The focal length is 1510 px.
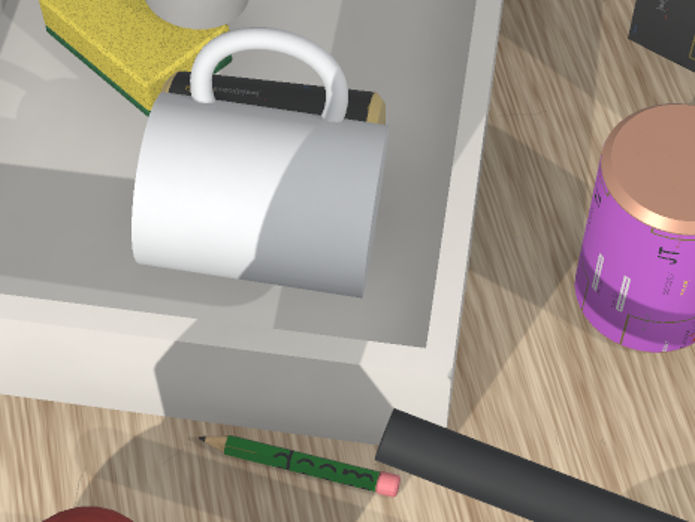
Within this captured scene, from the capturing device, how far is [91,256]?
78.1cm

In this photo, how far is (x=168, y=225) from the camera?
0.66m

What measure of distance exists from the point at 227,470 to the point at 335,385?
7.7 cm

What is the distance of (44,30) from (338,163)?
28.7 cm

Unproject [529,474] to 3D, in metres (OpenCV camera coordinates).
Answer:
(0.071, 0.083, 0.587)

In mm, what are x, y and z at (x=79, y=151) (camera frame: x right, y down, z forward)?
(-146, -59, 819)

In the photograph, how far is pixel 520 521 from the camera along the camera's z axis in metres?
0.70

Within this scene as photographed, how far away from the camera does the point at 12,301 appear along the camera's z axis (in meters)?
0.68

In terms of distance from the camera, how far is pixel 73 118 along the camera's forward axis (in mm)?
832

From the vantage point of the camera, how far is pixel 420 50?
0.86m

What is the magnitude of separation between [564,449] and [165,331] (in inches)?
7.87

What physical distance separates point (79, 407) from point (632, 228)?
0.28 m

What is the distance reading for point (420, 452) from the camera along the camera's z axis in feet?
1.92

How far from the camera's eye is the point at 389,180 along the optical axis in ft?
2.65

